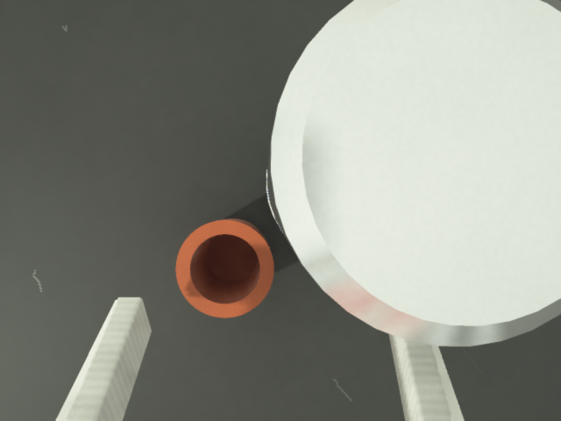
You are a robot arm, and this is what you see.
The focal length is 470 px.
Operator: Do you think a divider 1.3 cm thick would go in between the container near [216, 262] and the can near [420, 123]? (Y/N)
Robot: N
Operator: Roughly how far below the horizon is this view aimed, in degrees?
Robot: 88°
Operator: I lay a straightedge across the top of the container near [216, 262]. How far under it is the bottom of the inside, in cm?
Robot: 3.7 cm
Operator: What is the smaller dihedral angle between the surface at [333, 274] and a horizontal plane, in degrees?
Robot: 45°
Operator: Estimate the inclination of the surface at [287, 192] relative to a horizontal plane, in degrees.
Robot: 45°
